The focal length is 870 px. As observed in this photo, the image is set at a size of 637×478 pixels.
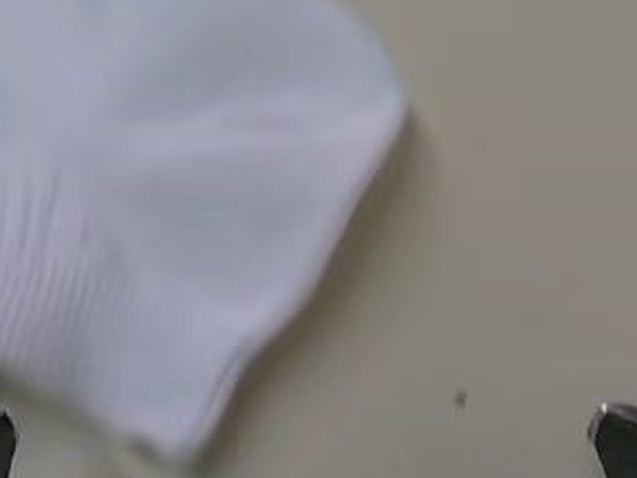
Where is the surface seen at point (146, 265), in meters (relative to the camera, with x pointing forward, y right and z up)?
(0.135, -0.027, -0.004)

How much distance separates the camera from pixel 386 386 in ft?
0.404

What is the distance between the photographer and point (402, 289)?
131mm

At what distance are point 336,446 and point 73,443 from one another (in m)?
0.039

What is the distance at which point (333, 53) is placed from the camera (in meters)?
0.156

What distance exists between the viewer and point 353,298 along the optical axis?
131 millimetres

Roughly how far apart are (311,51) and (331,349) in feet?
0.190

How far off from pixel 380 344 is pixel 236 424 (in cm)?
2.4

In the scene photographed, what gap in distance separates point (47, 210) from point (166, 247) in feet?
0.076

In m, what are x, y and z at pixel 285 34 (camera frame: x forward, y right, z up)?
(0.161, -0.006, 0.036)

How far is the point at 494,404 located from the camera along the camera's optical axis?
0.392 feet

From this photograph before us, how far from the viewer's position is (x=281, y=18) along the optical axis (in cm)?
16.3

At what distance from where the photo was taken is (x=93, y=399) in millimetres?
125

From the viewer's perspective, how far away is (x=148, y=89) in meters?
0.157

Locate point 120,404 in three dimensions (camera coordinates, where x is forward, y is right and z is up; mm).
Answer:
(123, -29, -24)

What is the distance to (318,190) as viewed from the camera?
141 millimetres

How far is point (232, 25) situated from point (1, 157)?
0.049 m
